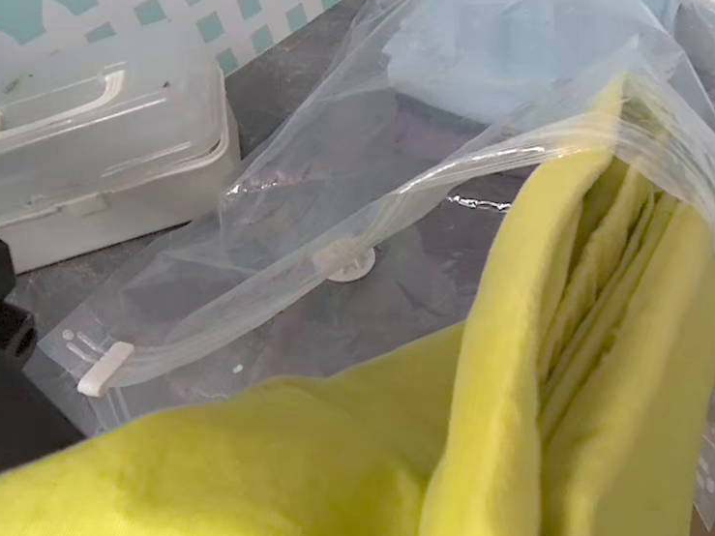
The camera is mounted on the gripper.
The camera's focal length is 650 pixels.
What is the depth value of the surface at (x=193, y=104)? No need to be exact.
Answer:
The depth is 62 centimeters.
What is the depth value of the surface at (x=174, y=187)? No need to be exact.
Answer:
The depth is 66 centimeters.
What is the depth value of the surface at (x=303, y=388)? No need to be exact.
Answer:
The depth is 15 centimeters.
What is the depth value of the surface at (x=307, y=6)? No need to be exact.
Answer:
The depth is 93 centimeters.
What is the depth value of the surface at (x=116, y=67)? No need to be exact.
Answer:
The depth is 65 centimeters.
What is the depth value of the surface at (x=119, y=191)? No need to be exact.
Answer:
The depth is 65 centimeters.
